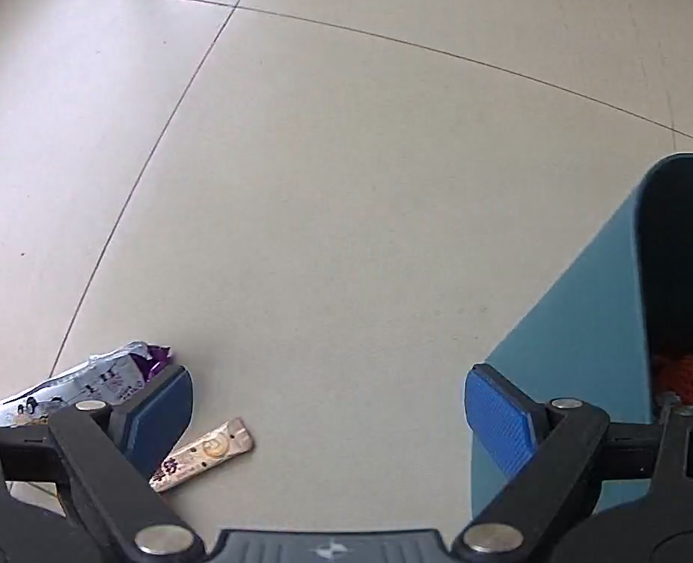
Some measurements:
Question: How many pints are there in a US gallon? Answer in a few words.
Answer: Eight pints

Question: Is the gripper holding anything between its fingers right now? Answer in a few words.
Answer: No, nothing

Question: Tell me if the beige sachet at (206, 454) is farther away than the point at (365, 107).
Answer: no

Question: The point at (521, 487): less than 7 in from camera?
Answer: yes

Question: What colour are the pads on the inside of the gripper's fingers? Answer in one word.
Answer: Blue

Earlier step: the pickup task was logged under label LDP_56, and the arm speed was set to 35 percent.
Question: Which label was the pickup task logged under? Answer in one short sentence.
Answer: The pickup task was logged under label LDP_56.

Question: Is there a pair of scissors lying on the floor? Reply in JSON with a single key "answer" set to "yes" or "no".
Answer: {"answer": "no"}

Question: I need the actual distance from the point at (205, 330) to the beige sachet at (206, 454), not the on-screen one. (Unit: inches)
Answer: 4.0 in

